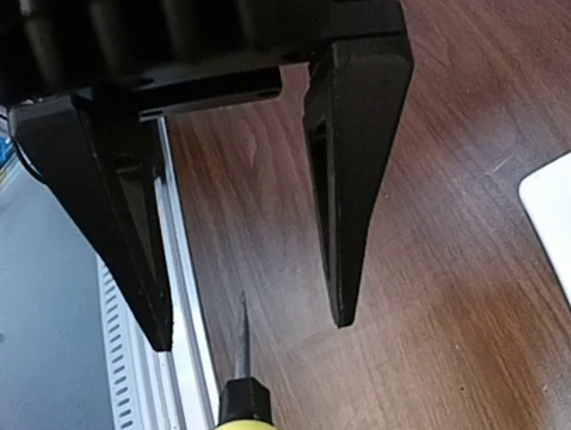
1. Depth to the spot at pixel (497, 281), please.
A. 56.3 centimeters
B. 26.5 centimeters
B
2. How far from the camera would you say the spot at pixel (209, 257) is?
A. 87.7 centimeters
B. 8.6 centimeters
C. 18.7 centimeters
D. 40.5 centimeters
D
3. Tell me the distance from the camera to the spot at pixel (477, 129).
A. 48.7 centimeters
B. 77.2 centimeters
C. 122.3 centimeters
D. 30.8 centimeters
D
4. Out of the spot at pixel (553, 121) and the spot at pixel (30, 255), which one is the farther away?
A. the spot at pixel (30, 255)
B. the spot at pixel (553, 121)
A
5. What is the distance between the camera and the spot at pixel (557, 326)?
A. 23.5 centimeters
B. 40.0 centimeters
A
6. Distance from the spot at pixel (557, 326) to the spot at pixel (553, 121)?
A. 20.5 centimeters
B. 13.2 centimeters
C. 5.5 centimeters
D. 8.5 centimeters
B
